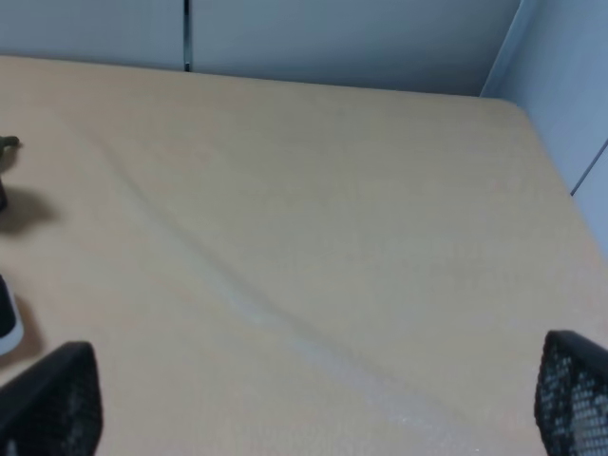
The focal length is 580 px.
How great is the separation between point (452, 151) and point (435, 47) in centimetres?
15.3

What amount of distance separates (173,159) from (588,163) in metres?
0.41

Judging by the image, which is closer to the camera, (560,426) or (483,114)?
(560,426)

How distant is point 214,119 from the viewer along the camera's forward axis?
0.60 m

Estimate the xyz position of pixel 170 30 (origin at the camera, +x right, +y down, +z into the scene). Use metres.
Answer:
(-0.149, -0.217, 0.640)

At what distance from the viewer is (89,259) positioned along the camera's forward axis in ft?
1.51

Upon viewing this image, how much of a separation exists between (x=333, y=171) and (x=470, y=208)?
0.454ft

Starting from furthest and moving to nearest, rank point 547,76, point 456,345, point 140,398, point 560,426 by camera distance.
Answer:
point 547,76
point 456,345
point 140,398
point 560,426

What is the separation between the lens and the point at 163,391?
39.6 cm

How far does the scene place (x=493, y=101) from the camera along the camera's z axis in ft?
2.31

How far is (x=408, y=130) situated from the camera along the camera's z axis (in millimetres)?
638

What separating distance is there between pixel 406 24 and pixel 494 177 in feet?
0.69

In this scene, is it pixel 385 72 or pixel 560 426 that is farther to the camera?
pixel 385 72

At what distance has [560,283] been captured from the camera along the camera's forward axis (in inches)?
20.40

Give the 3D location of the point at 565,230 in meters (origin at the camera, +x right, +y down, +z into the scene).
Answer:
(0.252, 0.001, 0.566)

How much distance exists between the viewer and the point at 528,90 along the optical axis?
0.69 meters

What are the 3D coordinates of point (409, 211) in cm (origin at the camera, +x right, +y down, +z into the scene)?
(9.9, -1.7, 55.2)

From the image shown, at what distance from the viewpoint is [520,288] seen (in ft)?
1.67

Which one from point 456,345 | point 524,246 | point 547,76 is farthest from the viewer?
point 547,76

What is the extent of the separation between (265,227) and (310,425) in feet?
0.60

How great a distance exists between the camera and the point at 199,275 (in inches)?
18.27

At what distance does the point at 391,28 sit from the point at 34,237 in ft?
1.46
